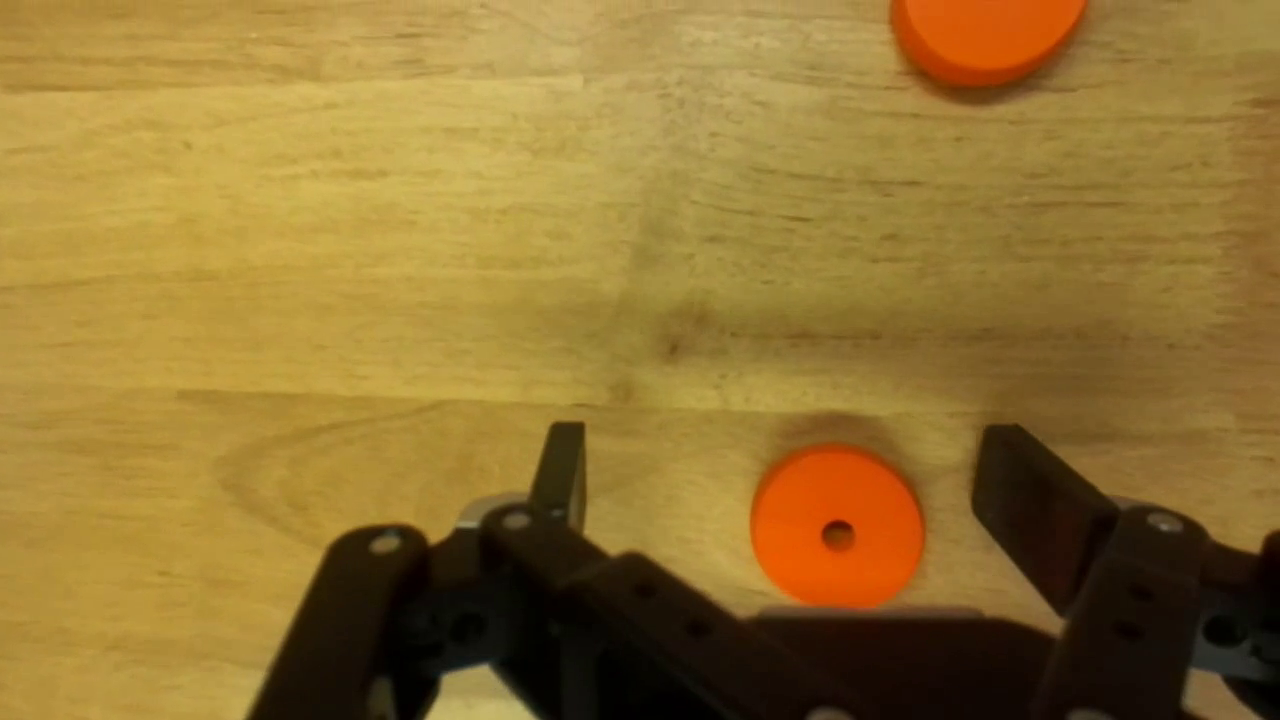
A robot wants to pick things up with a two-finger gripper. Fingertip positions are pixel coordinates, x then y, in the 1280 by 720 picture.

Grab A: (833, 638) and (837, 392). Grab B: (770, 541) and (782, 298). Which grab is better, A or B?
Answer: A

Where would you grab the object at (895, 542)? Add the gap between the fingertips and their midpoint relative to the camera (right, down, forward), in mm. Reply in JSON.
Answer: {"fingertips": [[705, 547], [963, 480]], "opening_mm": 59, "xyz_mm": [42, 34, 165]}

